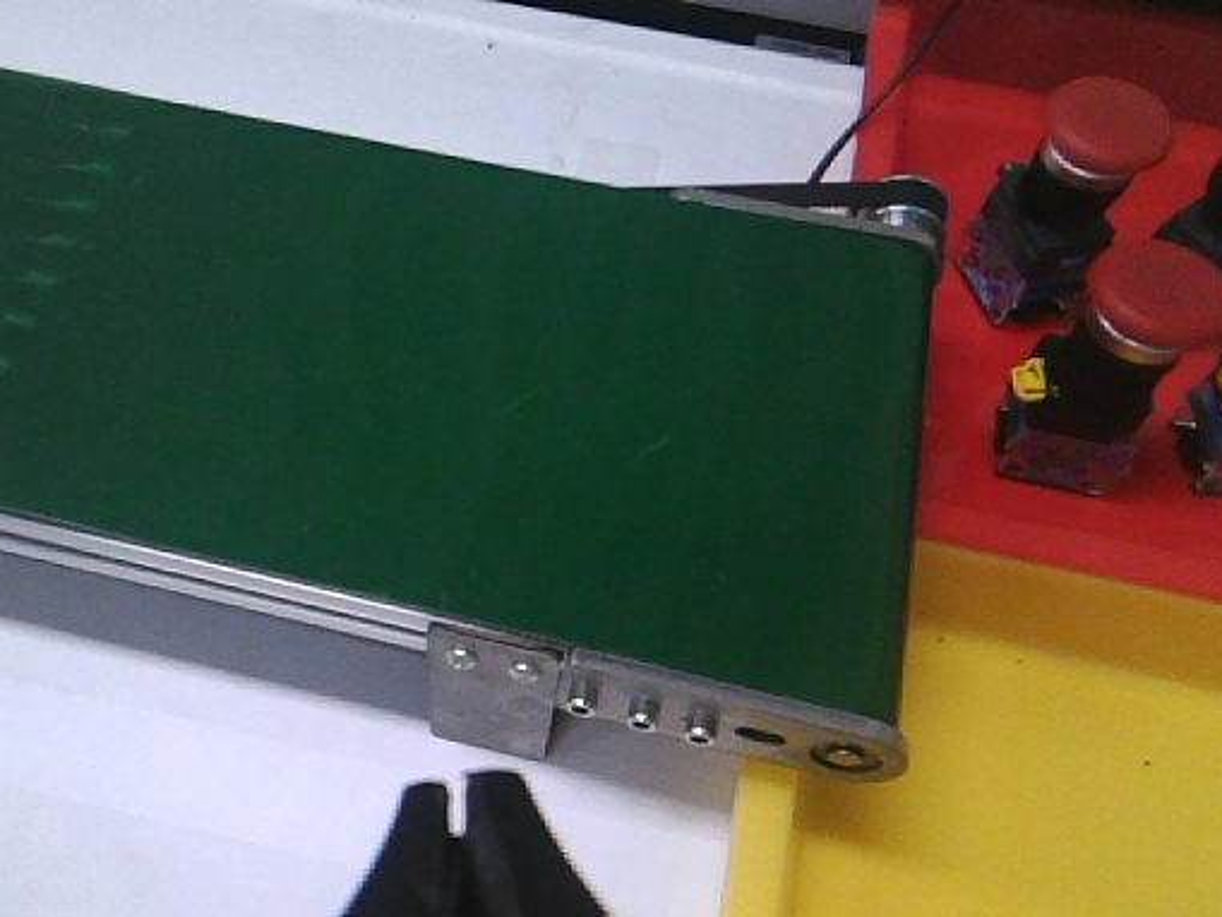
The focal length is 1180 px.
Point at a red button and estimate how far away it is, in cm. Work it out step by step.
Pixel: (1110, 126)
Endpoints: (1050, 127), (1170, 127)
Apparent span = 1170 - 1050 = 120 px
Physical span ~ 3.4 cm
Depth = focal length * physical span / apparent span = 1180 * 3.4 / 120 = 33.4 cm
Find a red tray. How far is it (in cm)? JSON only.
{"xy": [966, 118], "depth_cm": 46.8}
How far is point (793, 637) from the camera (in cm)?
28.0
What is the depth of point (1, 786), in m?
0.333
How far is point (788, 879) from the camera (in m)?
0.294
